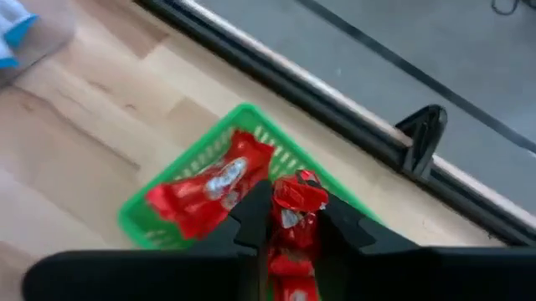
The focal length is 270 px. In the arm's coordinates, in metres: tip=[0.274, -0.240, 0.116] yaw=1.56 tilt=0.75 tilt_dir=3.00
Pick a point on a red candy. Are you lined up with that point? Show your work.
Red candy: pixel (292, 204)
Going straight down, the gripper lands at: (262, 227)
Offset right in the picture ≈ -0.006 m, after correcting for the viewing angle (in raw pixels, the point is right of the landing spot)
Offset up in the picture ≈ -0.008 m, after correcting for the viewing angle (in raw pixels, the point is above the landing spot)
Picture right, in the arm's axes = (cos(yaw), sin(yaw)) = (cos(1.56), sin(1.56)) = (0.011, 1.000)
Picture up, in the arm's axes = (-sin(yaw), cos(yaw)) = (-1.000, 0.011)
Move = offset right × picture right + offset up × picture up = -0.006 × (0.011, 1.000) + (-0.008) × (-1.000, 0.011) = (0.008, -0.006) m
Target = tip + move = (0.274, -0.240) + (0.008, -0.006) = (0.282, -0.246) m
Length of the move = √(0.008² + (-0.006)²) = 0.010 m
Lined up (within 0.02 m)? 0.010 < 0.02, so yes
